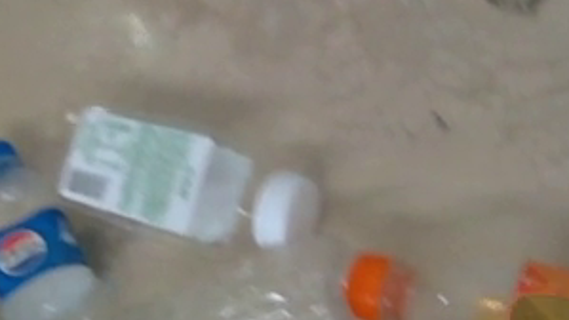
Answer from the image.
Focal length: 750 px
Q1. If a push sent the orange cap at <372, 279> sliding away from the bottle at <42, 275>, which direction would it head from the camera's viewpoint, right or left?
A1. right

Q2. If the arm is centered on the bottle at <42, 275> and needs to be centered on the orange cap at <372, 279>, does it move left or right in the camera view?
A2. right

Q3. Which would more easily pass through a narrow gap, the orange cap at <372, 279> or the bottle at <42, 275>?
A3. the orange cap

